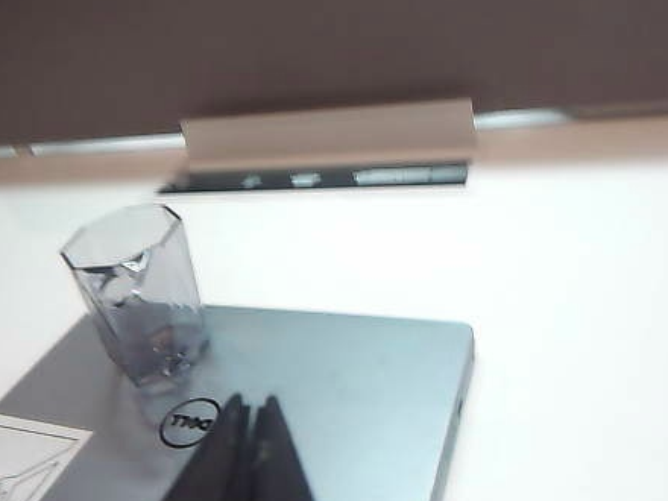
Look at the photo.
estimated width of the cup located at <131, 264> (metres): 0.070
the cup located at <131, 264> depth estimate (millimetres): 433
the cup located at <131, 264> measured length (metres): 0.125
